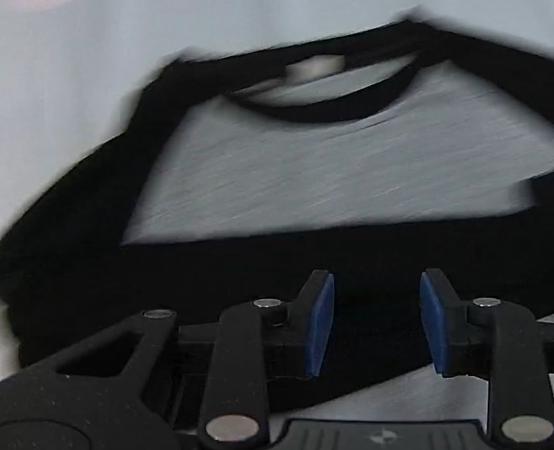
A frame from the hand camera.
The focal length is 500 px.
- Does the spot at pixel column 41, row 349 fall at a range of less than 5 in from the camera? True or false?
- False
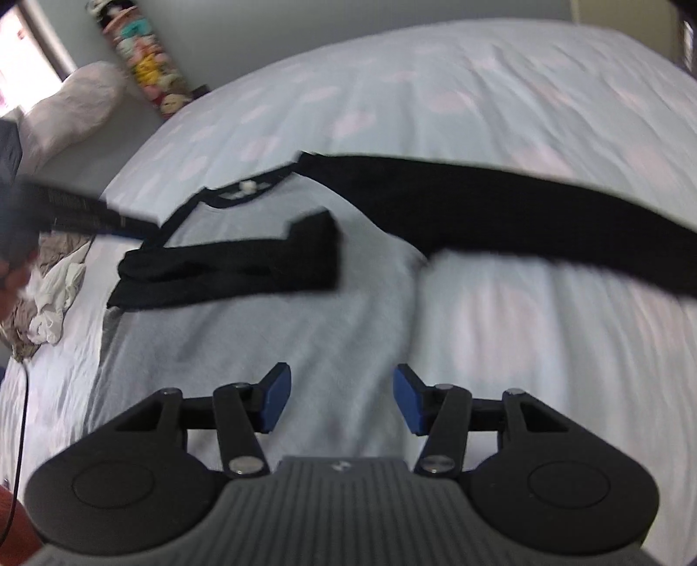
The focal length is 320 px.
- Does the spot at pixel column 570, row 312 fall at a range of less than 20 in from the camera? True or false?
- True
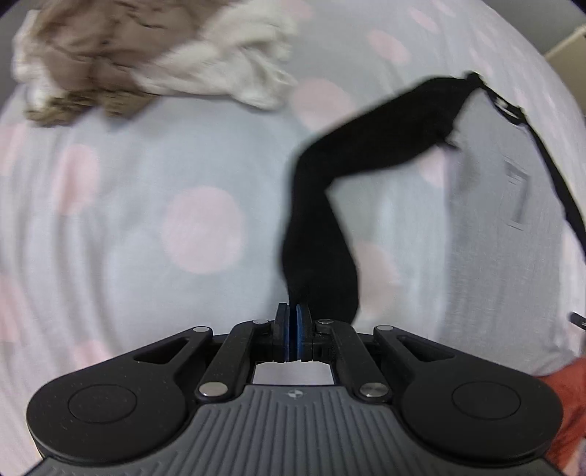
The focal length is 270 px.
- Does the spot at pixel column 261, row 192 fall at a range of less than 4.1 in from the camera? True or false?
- False
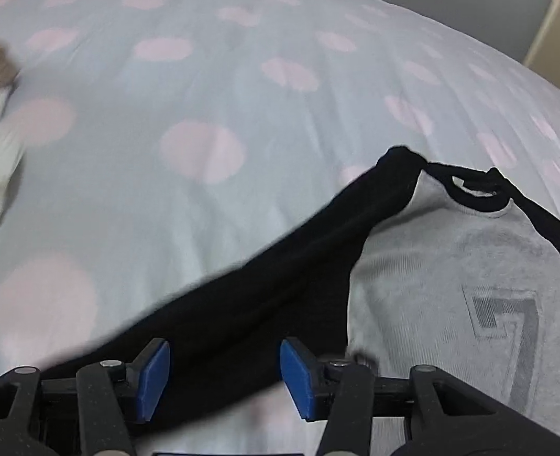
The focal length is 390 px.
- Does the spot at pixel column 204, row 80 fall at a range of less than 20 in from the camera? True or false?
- True
